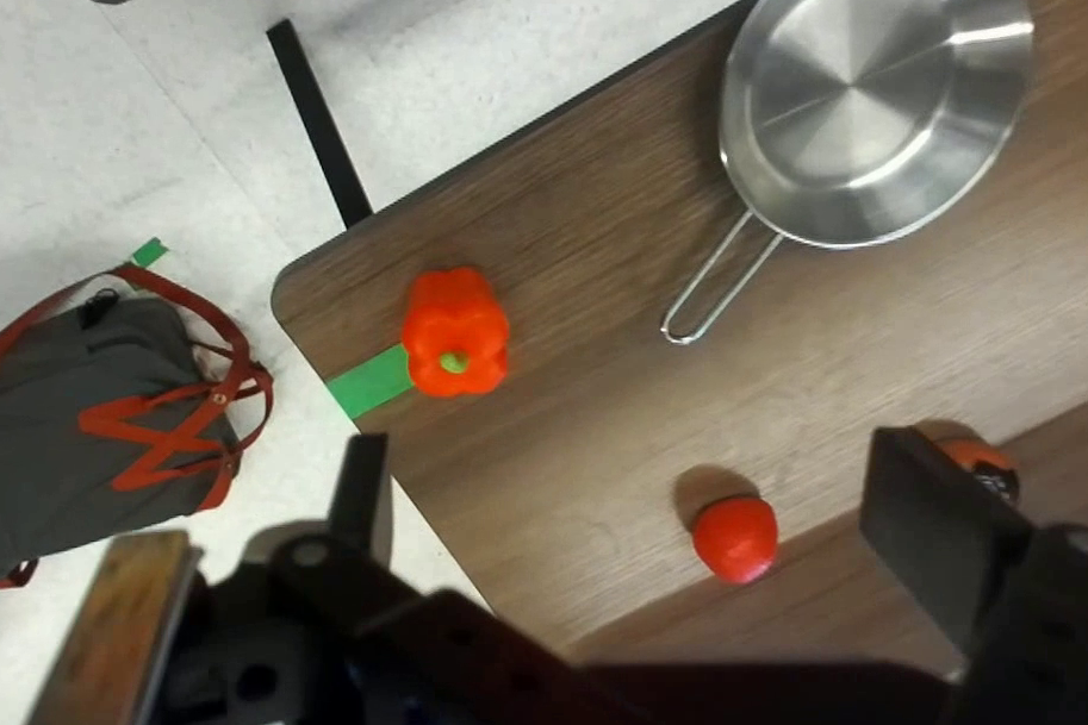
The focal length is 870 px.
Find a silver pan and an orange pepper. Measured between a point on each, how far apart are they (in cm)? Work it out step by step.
Silver pan: at (863, 95), depth ≈ 38.8 cm
Orange pepper: at (454, 330), depth ≈ 36.0 cm
Offset across the image ≈ 20.9 cm
Depth offset = 38.8 - 36.0 = 2.8 cm
Straight-line distance = sqrt(offset across the image^2 + depth offset^2) = sqrt(20.9^2 + 2.8^2) = 21.1 cm
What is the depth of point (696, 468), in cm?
47.6
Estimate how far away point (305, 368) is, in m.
1.185
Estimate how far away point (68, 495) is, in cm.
107.2
